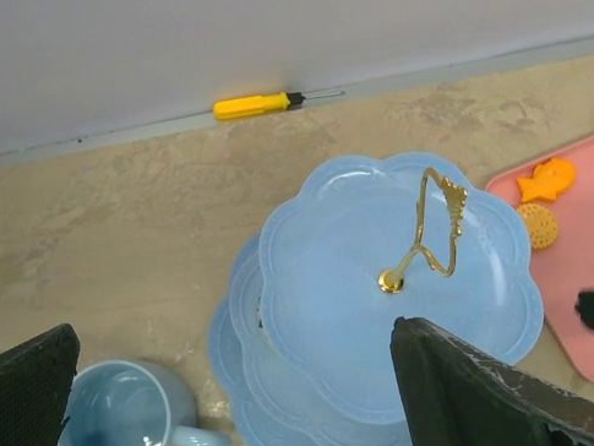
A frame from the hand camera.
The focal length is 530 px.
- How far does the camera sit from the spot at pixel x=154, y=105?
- 56.7 centimetres
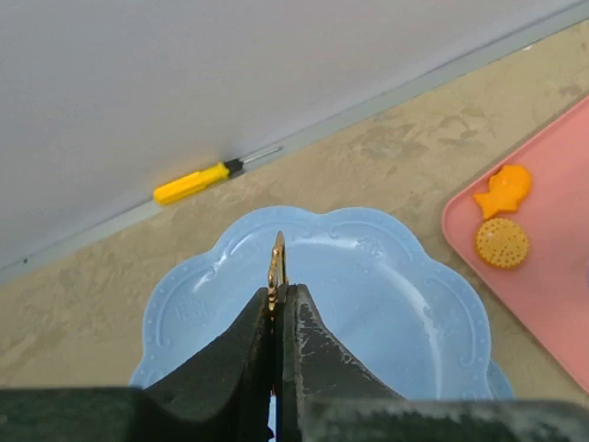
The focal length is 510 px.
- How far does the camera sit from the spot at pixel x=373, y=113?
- 55.1 centimetres
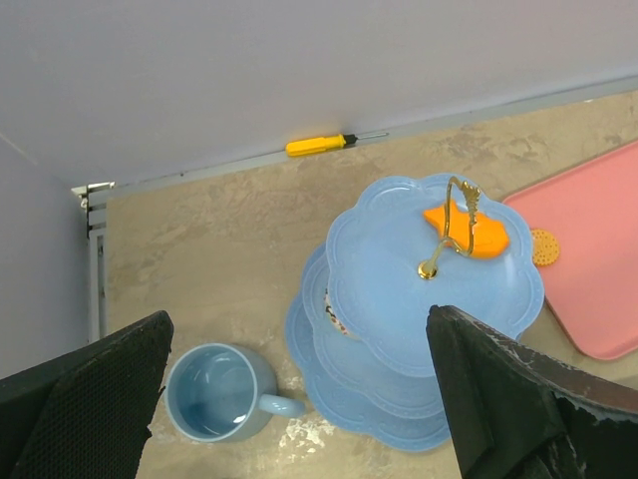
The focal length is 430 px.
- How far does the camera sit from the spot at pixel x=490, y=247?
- 31.1 centimetres
